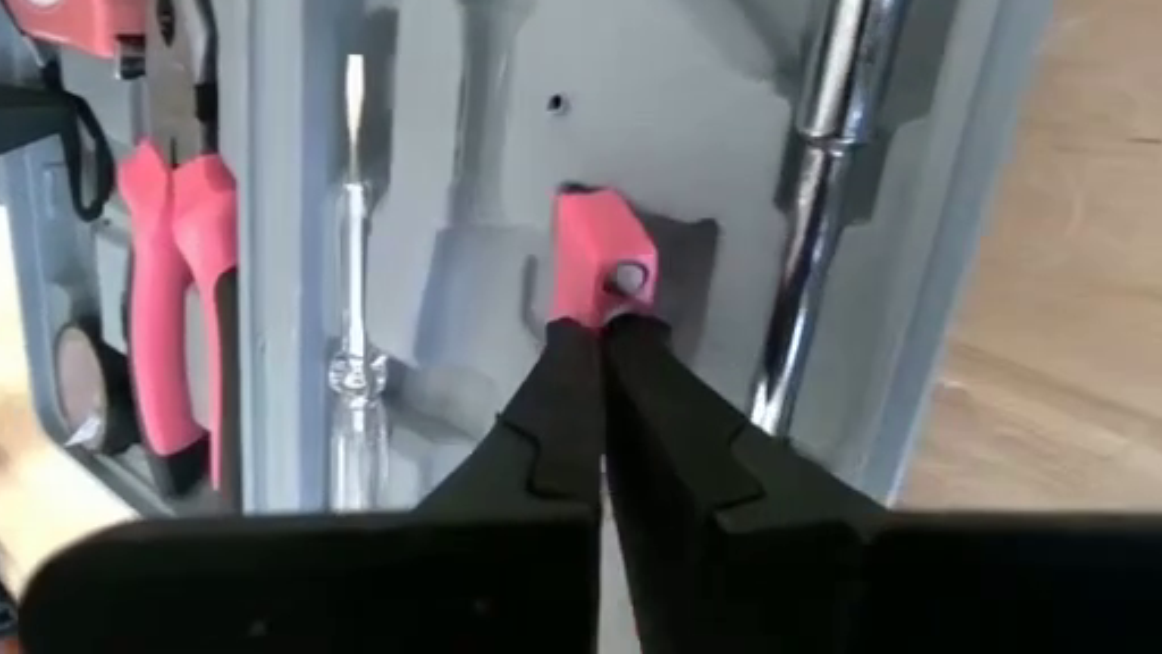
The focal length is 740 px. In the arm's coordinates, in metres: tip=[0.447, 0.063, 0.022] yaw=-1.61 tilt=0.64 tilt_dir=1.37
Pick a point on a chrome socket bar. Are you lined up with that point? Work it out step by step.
Chrome socket bar: pixel (834, 107)
Going straight down, the gripper lands at: (674, 333)
Offset right in the image ~ 0.023 m
Offset up in the image ~ 0.038 m
Image right, in the arm's axes = (cos(yaw), sin(yaw)) = (cos(-1.61), sin(-1.61)) = (-0.039, -0.999)
Image up, in the arm's axes = (-sin(yaw), cos(yaw)) = (0.999, -0.039)
Move = offset right * image right + offset up * image up = 0.023 * (-0.039, -0.999) + 0.038 * (0.999, -0.039) = (0.037, -0.024) m
New position = tip + move = (0.447, 0.063) + (0.037, -0.024) = (0.484, 0.039) m
Length of the move = sqrt(0.037**2 + (-0.024)**2) = 0.044 m
Lined up (within 0.02 m)? 0.044 >= 0.02, so no
